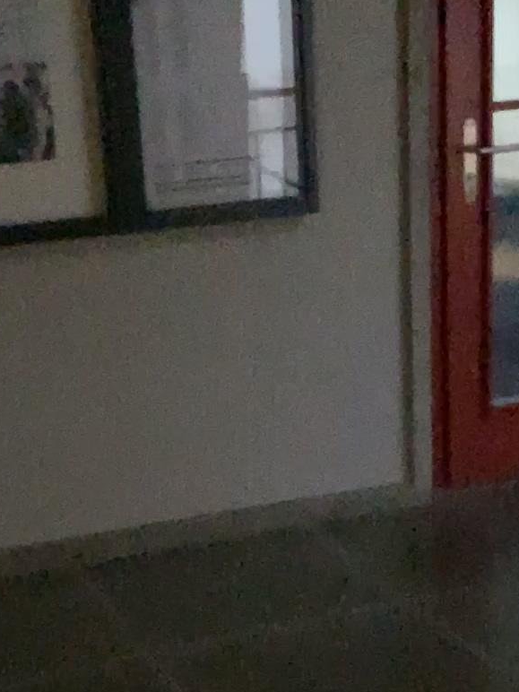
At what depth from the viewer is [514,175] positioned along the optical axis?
4296mm

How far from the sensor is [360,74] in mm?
3952

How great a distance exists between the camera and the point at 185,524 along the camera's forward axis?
13.1 feet

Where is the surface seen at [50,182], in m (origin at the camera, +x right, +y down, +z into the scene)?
(-0.53, -0.41, 3.70)

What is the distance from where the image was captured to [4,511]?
3798 millimetres

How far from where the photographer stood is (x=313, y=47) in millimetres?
3905

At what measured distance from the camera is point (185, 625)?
134 inches

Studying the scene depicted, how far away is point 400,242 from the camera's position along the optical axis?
4.07 meters

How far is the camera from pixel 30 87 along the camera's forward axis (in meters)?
3.63

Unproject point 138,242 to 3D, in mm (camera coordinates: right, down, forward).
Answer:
(-318, -269, 3811)

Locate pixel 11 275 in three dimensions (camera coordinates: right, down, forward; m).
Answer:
(-0.64, -0.18, 3.70)

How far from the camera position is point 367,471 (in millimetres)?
4172
